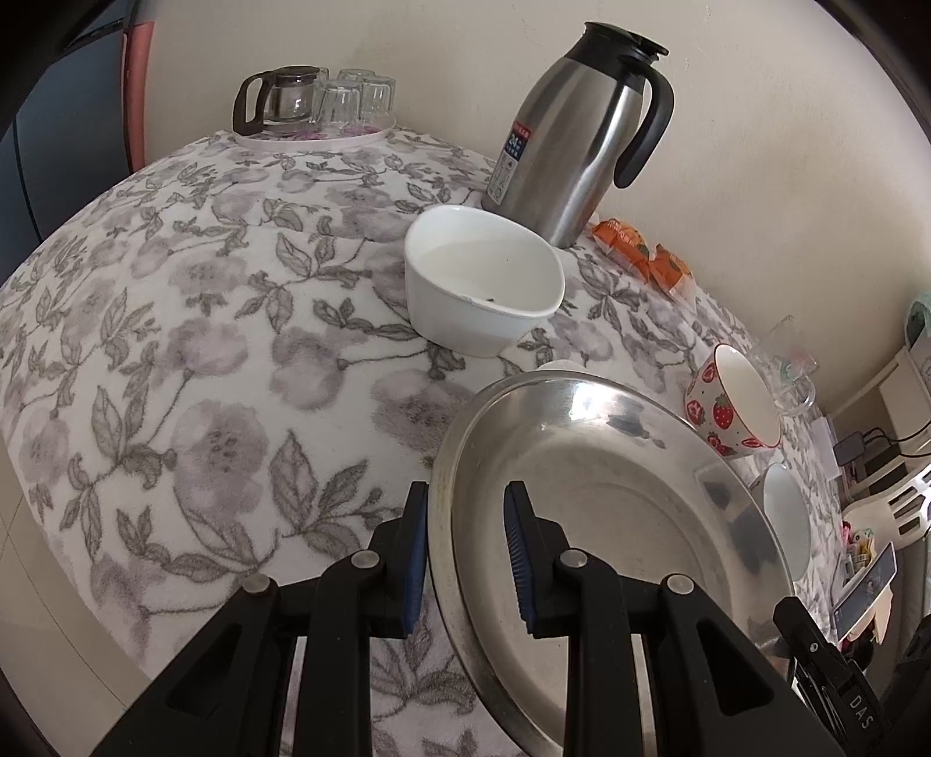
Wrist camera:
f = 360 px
Question: what is distance of the counter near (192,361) to the camera
(in centimeters)
Answer: about 18.4 centimeters

Question: Guess how far the steel plate is from the lens. (in centimeters)
Answer: about 16.9 centimeters

Question: To grasp the small white bowl, what opening width is needed, in centimeters?
Answer: about 9.6 centimeters

Question: The steel thermos is how far from the camera, in centimeters?
Answer: about 27.0 centimeters

Question: What's the range from the camera to the small white bowl, in centimeters?
Answer: about 29.3 centimeters

Question: What's the as-the-crow-flies distance from the steel plate near (611,513) to the steel thermos near (575,145), in centimeters?
Answer: about 32.4 centimeters

